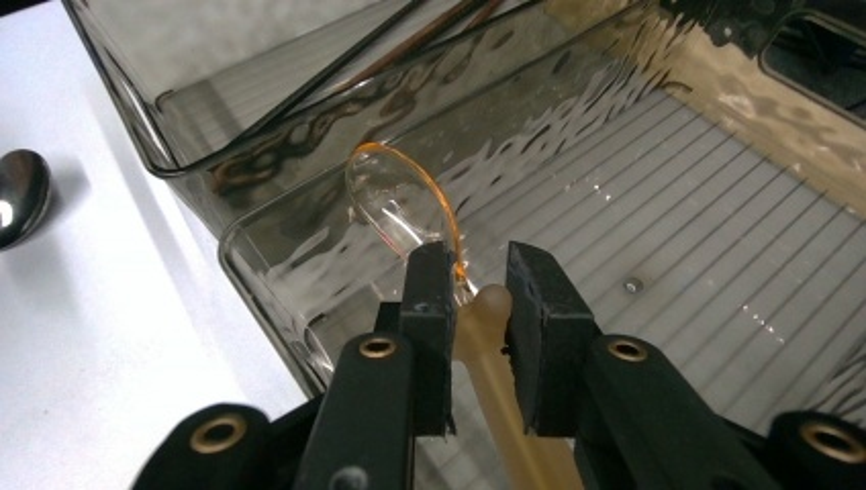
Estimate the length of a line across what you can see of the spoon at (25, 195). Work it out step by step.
Physical size: about 4.3 cm
Edge pixels: (25, 150), (25, 235)
Size in the image = 235 - 150 = 85 px
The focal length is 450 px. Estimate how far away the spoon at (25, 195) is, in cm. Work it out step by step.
Depth = focal length * physical size / size in the image = 450 * 4.3 / 85 = 22.8 cm
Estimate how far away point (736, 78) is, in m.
0.23
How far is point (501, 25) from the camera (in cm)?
17.3
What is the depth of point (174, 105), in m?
0.26
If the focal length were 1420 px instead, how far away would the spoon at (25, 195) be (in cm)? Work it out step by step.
Depth = focal length * physical size / size in the image = 1420 * 4.3 / 85 = 71.8 cm
